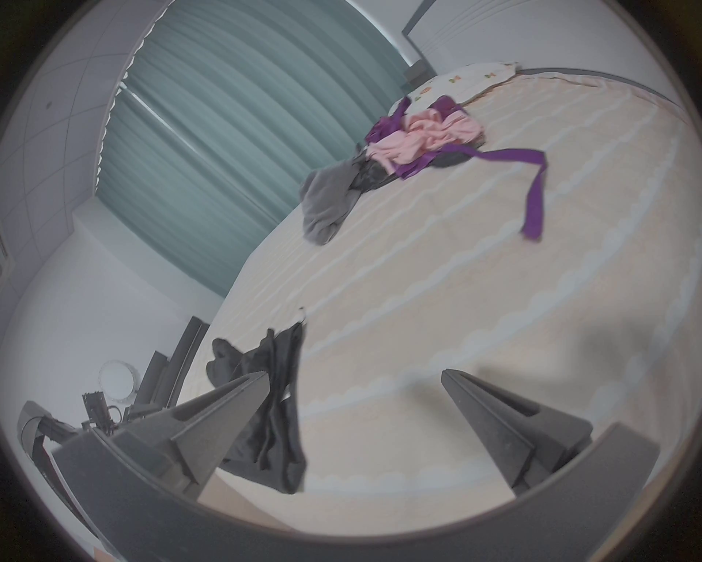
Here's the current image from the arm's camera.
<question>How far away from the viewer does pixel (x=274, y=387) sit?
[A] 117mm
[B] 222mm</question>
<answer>B</answer>
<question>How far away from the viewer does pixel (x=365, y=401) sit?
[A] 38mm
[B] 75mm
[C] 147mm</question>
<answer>C</answer>
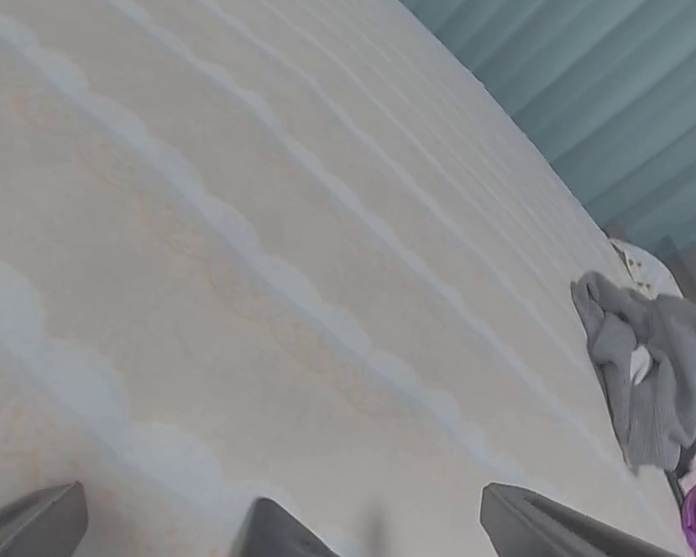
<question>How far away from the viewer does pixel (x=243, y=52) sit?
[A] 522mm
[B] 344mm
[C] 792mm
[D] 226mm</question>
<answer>D</answer>
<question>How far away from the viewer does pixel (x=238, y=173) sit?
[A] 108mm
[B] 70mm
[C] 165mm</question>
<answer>C</answer>
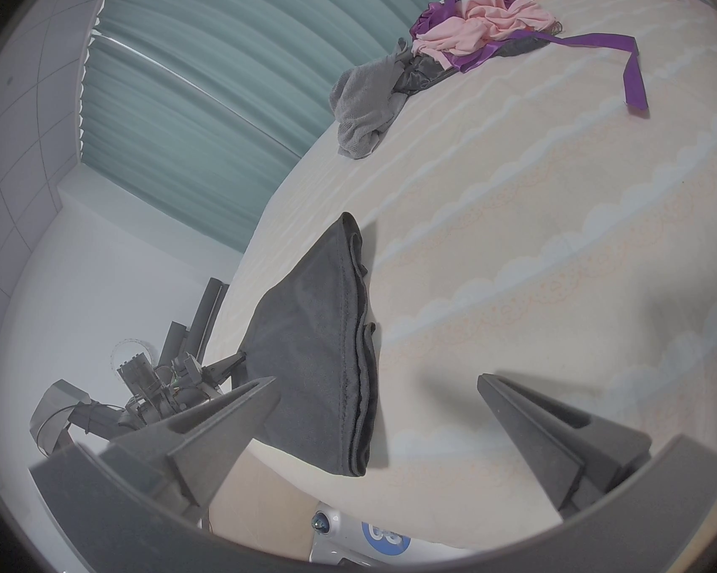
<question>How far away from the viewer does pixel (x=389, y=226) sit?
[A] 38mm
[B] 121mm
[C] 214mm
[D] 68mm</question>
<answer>C</answer>
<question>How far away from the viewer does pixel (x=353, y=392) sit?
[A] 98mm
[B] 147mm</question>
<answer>B</answer>
